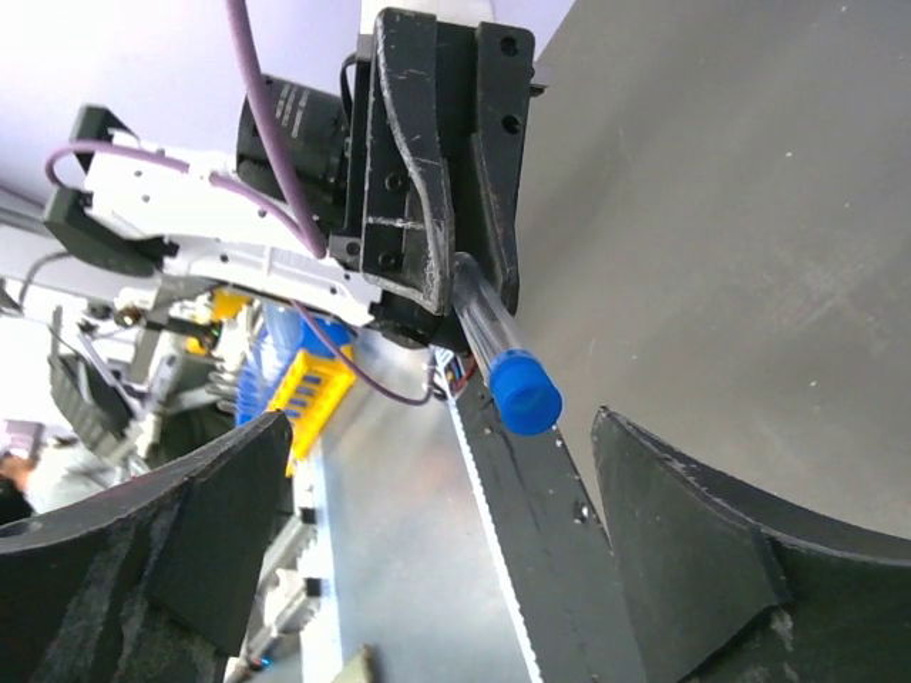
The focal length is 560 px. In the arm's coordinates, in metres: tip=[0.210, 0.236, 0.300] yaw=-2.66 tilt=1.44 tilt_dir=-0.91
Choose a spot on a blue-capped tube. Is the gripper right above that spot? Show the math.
Blue-capped tube: at (527, 397)
Going straight down, the gripper lands at: (866, 527)
Gap right in the picture: about 0.044 m (measured parallel to the ground, though from here the point appears left of the landing spot)
Gap up in the picture: about -0.009 m (measured parallel to the ground, though from here the point appears above the landing spot)
Picture right, in the arm's axes = (cos(yaw), sin(yaw)) = (cos(-2.66), sin(-2.66)) = (-0.886, -0.463)
Picture up, in the arm's axes = (-sin(yaw), cos(yaw)) = (0.463, -0.886)
Move = gap right * picture right + gap up * picture up = 0.044 * (-0.886, -0.463) + (-0.009) * (0.463, -0.886) = (-0.043, -0.012) m
Goal = tip + move = (0.210, 0.236) + (-0.043, -0.012) = (0.167, 0.224) m
Length of the move = sqrt((-0.043)^2 + (-0.012)^2) = 0.045 m
Lined up (within 0.02 m)? 0.045 >= 0.02, so no
